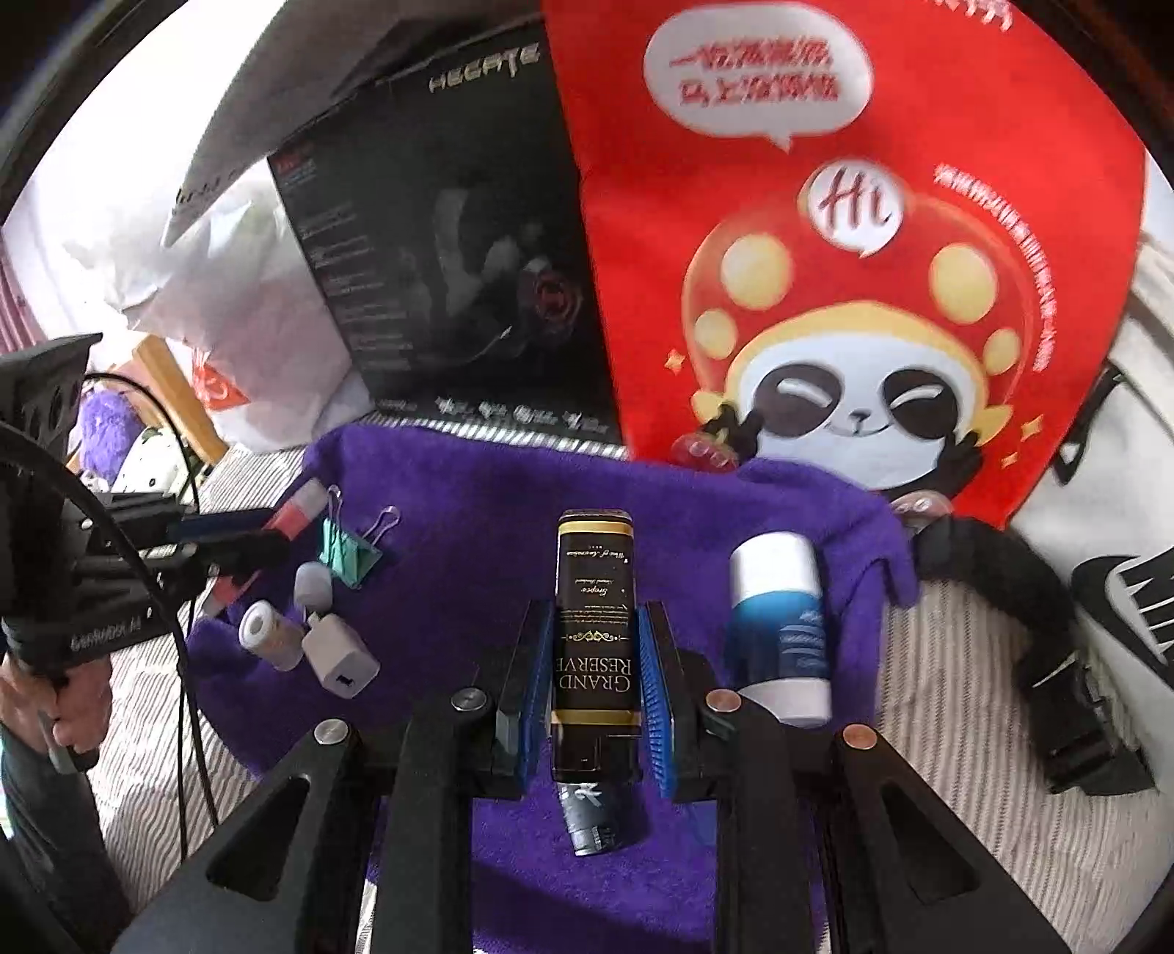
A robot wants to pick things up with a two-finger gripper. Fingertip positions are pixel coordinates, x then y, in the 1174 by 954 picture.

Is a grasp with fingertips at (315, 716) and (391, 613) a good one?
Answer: Yes

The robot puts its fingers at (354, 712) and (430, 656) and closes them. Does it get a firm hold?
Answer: No

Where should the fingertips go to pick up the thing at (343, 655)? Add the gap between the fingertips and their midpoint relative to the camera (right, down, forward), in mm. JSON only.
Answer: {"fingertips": [[315, 685], [381, 631]], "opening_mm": 49, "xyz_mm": [-125, 81, 190]}

